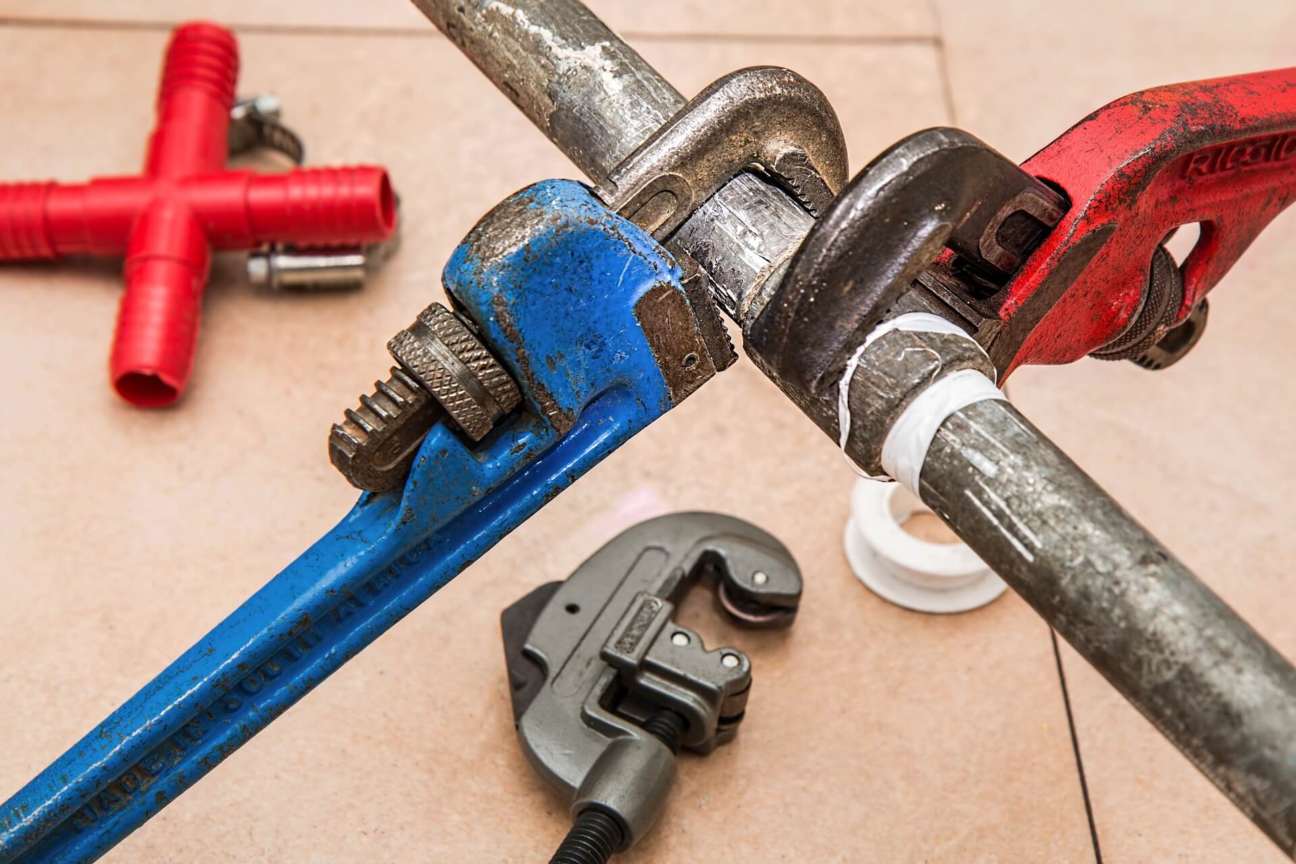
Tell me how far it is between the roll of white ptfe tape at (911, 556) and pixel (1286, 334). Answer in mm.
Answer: 177mm
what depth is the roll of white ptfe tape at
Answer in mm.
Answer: 539mm
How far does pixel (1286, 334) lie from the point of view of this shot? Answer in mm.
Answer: 633mm
